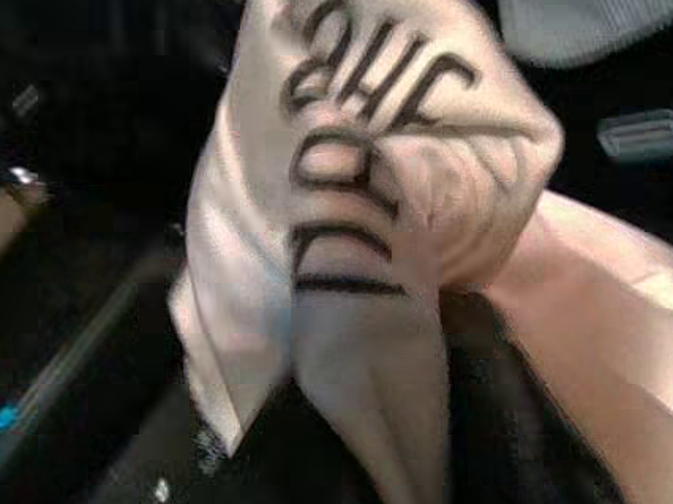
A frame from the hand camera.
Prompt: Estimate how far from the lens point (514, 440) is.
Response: Its depth is about 6.1cm.

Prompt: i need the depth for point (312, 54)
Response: Looks like 8.5cm.

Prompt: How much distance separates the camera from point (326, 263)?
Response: 6.6cm.

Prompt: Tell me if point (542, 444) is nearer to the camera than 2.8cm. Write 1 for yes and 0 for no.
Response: 0

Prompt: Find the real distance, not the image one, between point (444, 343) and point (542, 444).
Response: approx 1.5cm

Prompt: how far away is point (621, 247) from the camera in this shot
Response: Looks like 16.2cm.

